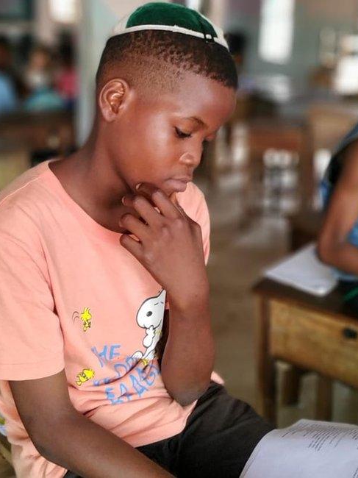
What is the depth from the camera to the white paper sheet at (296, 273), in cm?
192.3
